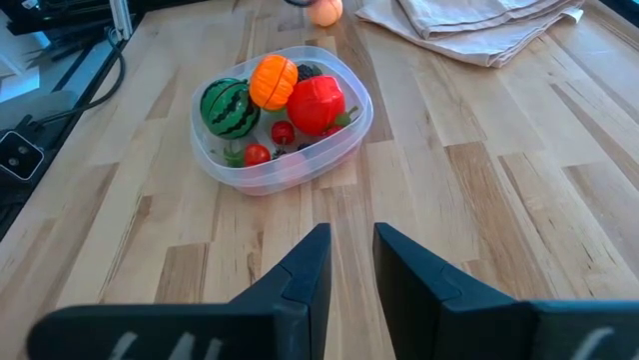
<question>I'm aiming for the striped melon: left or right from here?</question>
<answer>left</answer>
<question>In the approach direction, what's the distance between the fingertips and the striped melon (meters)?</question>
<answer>0.208 m</answer>
